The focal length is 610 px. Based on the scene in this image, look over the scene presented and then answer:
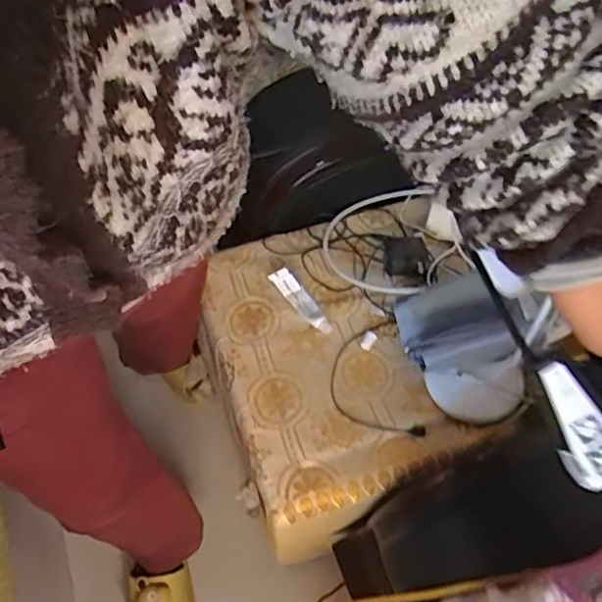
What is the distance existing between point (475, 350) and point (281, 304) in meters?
0.258

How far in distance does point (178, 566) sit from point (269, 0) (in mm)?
994

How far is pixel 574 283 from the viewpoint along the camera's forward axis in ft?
0.929

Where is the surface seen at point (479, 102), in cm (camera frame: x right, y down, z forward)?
(6.8, -7.5, 23.0)

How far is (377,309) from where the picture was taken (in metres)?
0.814

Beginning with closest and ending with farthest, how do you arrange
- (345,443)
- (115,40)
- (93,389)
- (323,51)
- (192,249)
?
(115,40)
(323,51)
(192,249)
(93,389)
(345,443)

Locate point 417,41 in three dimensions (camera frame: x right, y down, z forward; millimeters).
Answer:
(42, -94, 221)

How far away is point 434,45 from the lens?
0.219 m

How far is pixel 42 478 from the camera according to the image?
663 millimetres

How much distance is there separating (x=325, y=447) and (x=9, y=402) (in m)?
0.350

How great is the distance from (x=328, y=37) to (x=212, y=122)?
0.056 metres

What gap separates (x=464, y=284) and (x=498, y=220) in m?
0.522

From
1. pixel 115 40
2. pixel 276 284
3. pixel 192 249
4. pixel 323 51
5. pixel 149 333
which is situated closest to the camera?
pixel 115 40

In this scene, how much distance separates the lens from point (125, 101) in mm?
228

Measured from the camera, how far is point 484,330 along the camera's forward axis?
0.740 m

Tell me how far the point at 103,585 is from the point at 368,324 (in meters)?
0.687

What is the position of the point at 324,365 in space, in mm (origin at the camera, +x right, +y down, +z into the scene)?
(30, 83, 786)

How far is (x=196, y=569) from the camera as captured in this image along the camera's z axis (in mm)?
1094

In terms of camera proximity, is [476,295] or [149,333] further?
[149,333]

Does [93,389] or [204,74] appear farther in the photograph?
[93,389]

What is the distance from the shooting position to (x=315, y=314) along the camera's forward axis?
813 mm

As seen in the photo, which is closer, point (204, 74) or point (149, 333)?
point (204, 74)

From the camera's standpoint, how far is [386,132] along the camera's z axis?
0.895 feet
